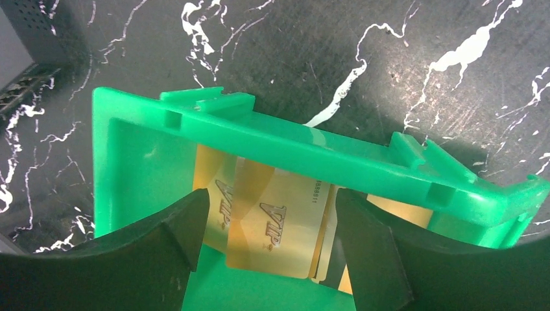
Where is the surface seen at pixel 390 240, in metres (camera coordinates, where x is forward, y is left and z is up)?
(0.080, -0.033, -0.023)

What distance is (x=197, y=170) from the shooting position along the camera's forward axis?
0.578 ft

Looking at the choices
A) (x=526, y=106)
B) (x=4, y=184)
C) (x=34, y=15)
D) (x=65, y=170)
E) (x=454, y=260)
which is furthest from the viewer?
(x=4, y=184)

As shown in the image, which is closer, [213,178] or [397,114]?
[397,114]

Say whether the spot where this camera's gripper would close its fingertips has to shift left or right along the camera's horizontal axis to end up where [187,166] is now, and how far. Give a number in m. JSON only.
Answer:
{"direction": "left", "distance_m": 0.044}

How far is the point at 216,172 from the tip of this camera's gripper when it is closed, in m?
0.038

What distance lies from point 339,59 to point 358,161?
0.284 feet

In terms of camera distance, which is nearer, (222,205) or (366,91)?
(366,91)

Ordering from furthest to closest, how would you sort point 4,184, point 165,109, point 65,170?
point 4,184
point 65,170
point 165,109

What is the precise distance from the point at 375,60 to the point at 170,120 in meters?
0.109

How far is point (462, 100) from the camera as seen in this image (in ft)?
0.465

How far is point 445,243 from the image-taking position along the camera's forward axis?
0.071 m

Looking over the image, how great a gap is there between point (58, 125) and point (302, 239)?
206mm

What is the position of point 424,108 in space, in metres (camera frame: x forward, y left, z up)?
(0.147, -0.079, 0.026)

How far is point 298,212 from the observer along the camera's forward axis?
16.9cm

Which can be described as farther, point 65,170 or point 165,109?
point 65,170

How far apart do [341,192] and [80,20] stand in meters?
0.202

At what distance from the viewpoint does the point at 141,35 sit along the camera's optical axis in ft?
0.584

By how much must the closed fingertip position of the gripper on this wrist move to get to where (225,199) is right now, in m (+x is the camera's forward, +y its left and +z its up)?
(0.027, 0.024, -0.008)

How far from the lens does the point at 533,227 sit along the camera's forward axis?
149mm

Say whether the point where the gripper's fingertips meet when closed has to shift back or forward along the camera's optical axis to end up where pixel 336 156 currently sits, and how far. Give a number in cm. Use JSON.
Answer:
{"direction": "back", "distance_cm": 6.3}

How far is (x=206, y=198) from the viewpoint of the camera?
147mm

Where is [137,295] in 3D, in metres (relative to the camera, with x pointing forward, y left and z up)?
(0.073, 0.036, -0.036)

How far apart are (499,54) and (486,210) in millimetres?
95

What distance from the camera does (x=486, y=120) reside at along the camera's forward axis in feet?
0.464

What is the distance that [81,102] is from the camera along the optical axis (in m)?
0.205

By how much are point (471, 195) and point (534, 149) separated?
3.76 inches
